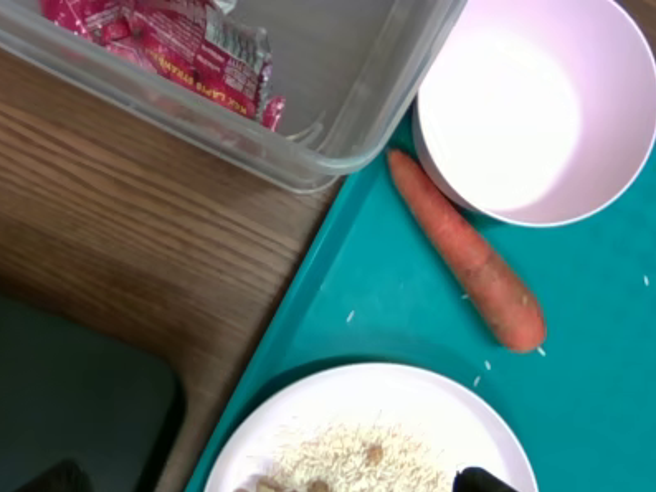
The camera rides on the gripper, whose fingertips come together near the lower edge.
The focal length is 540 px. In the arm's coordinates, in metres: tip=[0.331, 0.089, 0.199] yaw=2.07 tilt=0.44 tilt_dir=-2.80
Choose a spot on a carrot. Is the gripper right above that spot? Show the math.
Carrot: at (501, 298)
Going straight down, the gripper lands at: (244, 350)
Gap right in the picture: about 0.133 m
Gap up in the picture: about 0.030 m
Picture right, in the arm's axes = (cos(yaw), sin(yaw)) = (cos(2.07), sin(2.07)) = (-0.479, 0.878)
Picture up, in the arm's axes = (-sin(yaw), cos(yaw)) = (-0.878, -0.479)
Move = gap right * picture right + gap up * picture up = 0.133 * (-0.479, 0.878) + 0.030 * (-0.878, -0.479) = (-0.090, 0.102) m
New position = tip + move = (0.331, 0.089) + (-0.090, 0.102) = (0.241, 0.191) m
Length of the move = sqrt((-0.090)^2 + 0.102^2) = 0.136 m
Lined up (within 0.02 m)? 0.136 >= 0.02, so no
